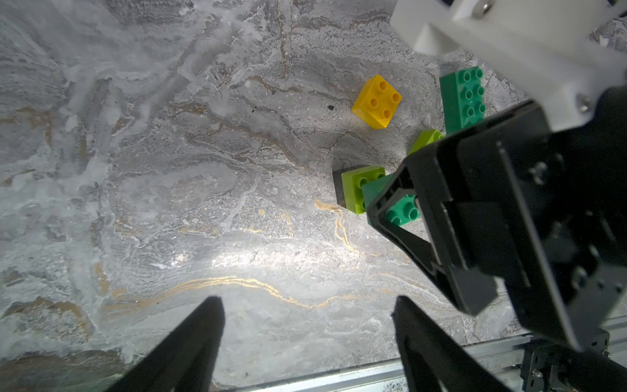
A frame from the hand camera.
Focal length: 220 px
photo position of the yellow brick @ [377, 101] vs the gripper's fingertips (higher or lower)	Higher.
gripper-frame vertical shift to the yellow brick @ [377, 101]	Up 6 centimeters.
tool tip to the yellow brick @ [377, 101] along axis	14 centimeters.
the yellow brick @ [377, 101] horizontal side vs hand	Right.
